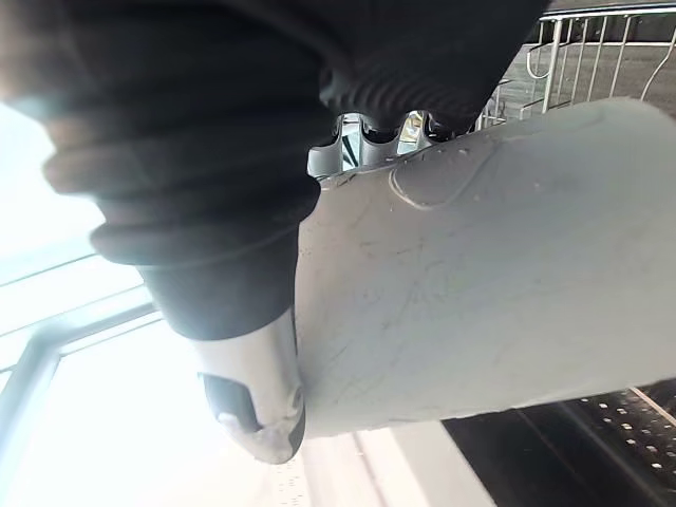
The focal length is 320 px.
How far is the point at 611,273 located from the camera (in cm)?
7.6

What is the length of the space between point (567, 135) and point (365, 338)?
0.241 feet

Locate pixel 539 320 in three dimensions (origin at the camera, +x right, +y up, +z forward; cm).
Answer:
(5.2, -1.3, 7.9)

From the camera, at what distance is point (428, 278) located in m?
0.084

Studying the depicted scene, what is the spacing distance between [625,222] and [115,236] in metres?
0.107

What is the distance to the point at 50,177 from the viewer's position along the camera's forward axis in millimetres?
47

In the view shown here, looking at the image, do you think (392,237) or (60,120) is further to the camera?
(392,237)

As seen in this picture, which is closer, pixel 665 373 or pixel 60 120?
pixel 60 120

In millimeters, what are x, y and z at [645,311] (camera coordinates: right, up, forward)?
(77, -11, 77)

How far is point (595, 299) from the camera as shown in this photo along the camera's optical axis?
7.7 centimetres

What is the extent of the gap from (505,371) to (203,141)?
0.084 meters

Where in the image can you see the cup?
(496, 275)

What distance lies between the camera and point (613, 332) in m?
0.079

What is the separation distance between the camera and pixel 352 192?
0.093 metres

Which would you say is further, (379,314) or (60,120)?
(379,314)

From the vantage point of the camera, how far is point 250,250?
0.056 metres

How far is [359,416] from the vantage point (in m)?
0.088
